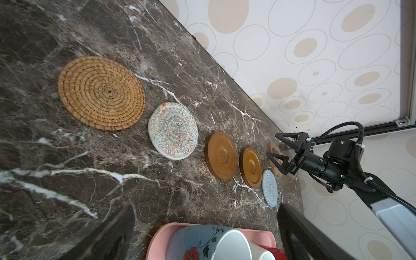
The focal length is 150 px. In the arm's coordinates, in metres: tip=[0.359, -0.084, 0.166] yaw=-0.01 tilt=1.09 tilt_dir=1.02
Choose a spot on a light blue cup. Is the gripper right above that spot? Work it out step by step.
Light blue cup: pixel (197, 243)
Spot straight below the gripper: (124, 205)
Offset right in the image ≈ 0.063 m
Offset up in the image ≈ -0.037 m
Image right, in the arm's axes = (cos(yaw), sin(yaw)) = (cos(-0.01), sin(-0.01)) = (1.000, -0.010)
Image up, in the arm's axes = (-sin(yaw), cos(yaw)) = (0.010, 1.000)
Move = offset right · image right + offset up · image up = 0.063 · (1.000, -0.010) + (-0.037) · (0.010, 1.000) = (0.063, -0.038) m
Goal = tip + move = (0.359, -0.084) + (0.063, -0.038) = (0.422, -0.122) m
Distance to move = √(0.063² + (-0.038)²) = 0.074 m
Lined up (within 0.02 m)? 0.074 ≥ 0.02, so no
